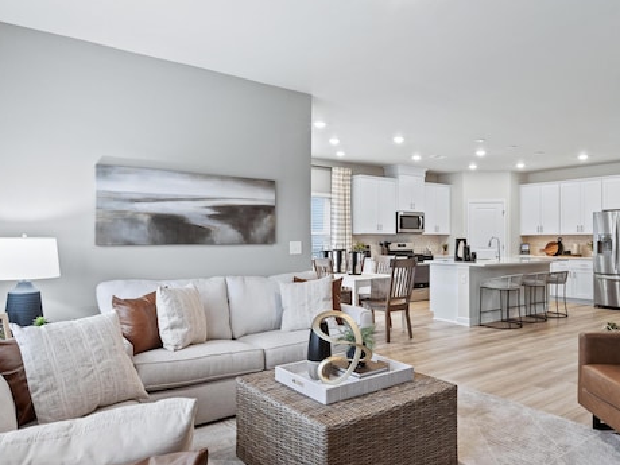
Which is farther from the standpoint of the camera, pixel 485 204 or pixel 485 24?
pixel 485 204

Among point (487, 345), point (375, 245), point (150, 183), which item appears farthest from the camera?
point (375, 245)

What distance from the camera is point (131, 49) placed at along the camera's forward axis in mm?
3749

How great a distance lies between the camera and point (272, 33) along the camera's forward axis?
3334mm

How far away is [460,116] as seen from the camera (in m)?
5.34

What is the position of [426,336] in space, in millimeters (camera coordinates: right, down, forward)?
(1449, 1288, 5653)

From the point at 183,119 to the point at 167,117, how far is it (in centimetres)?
13

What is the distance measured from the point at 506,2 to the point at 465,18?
278 mm

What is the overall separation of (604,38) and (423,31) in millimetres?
1306

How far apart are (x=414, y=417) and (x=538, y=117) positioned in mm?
4440

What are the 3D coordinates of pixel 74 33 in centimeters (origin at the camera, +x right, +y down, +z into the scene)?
(-162, -138, 349)

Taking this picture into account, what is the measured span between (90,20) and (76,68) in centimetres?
46

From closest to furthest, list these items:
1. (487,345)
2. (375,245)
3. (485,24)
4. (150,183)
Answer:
(485,24) → (150,183) → (487,345) → (375,245)

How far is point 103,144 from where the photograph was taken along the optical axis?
3.70m

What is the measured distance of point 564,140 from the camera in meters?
6.51

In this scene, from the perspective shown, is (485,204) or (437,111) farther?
(485,204)

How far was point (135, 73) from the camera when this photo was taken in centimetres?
384

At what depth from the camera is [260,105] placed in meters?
4.44

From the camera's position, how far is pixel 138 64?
3.84 m

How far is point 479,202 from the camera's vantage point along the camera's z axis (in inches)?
372

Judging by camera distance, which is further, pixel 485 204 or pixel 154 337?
pixel 485 204

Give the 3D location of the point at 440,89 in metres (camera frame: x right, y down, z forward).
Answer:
(1.24, -1.35, 4.41)

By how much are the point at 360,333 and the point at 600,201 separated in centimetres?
775
